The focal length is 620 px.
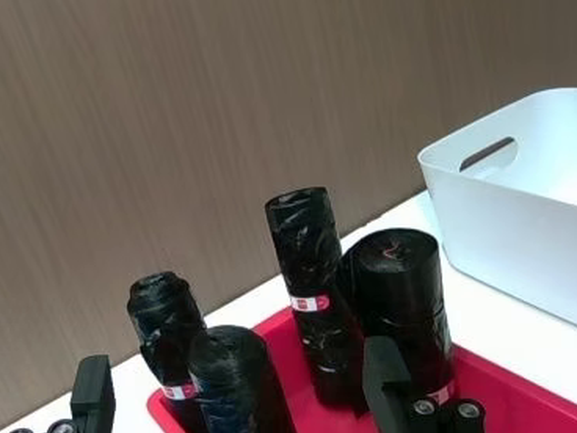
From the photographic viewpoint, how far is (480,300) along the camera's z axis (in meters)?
0.566

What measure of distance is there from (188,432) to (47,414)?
0.225 metres

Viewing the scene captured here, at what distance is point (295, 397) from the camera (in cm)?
50.6

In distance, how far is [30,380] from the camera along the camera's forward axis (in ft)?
1.829

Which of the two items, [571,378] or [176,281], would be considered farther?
[571,378]

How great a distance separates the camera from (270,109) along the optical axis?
2.054ft

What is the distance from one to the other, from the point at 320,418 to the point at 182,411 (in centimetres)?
12.2

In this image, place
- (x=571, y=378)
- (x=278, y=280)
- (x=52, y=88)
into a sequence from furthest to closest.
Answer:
(x=278, y=280) > (x=52, y=88) > (x=571, y=378)

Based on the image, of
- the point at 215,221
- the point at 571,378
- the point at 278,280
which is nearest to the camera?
the point at 571,378

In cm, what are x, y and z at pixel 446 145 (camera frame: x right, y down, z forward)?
(14.5, -6.8, 59.4)

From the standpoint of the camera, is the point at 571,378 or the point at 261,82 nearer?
the point at 571,378

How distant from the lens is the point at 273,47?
611 mm

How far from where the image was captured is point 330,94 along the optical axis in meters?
0.663

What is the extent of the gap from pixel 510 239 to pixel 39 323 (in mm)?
410

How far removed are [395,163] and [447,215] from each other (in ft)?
0.578

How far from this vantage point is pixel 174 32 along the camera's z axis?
0.549 m

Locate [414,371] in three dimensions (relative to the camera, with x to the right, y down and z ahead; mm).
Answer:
(69, 85, 364)

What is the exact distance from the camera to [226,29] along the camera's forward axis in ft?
1.893

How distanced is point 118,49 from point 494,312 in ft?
1.291

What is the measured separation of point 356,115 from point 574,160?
0.221m

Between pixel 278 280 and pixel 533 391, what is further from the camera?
pixel 278 280

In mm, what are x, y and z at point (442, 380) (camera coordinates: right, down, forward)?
(86, 92, 373)

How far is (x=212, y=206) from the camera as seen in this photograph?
0.618 m
